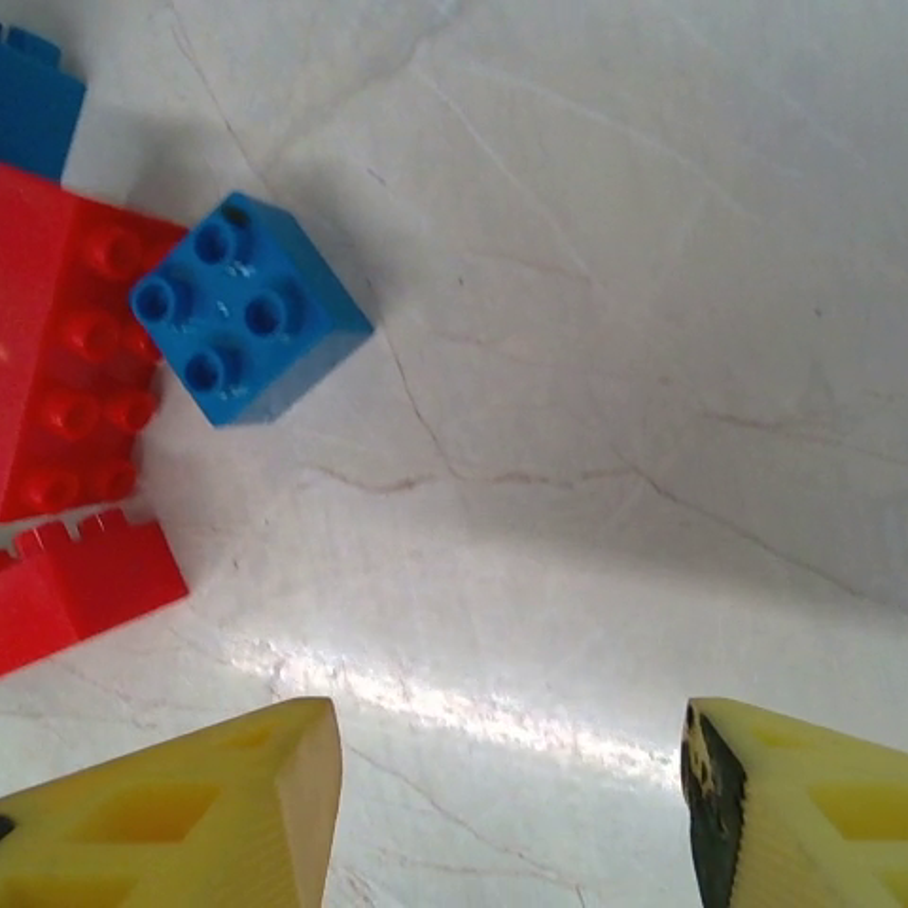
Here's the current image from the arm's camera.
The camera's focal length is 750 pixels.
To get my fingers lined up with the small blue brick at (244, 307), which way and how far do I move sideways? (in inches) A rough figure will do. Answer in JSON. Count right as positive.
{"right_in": -2}

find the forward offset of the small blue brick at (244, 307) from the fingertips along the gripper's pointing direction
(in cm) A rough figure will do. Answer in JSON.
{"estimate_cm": 6}

